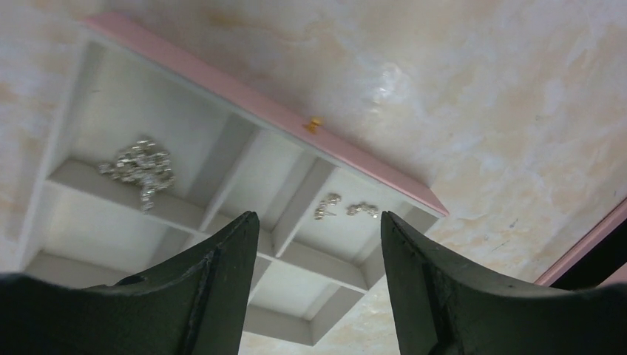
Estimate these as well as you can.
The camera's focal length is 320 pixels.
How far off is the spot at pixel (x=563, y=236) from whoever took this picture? 11.5 inches
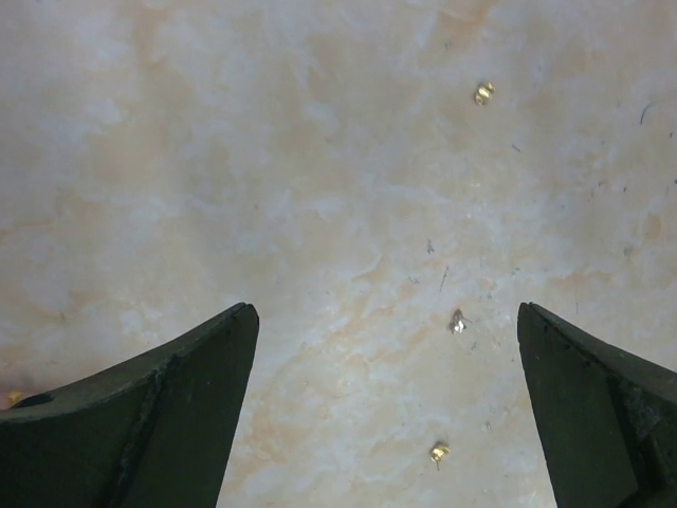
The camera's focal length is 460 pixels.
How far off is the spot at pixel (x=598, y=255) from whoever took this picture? 12.7 inches
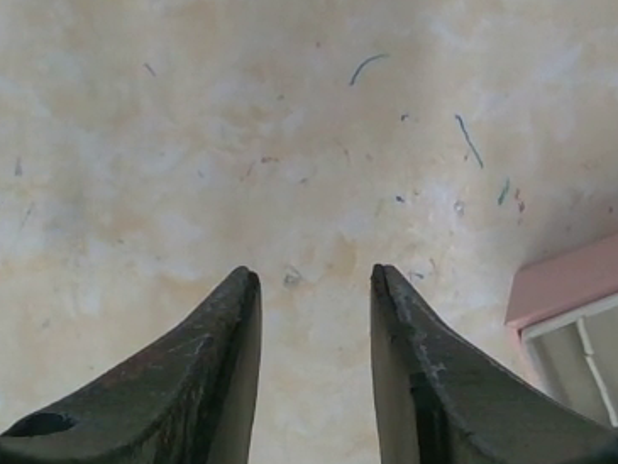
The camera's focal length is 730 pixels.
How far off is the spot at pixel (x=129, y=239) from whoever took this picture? 14.3 inches
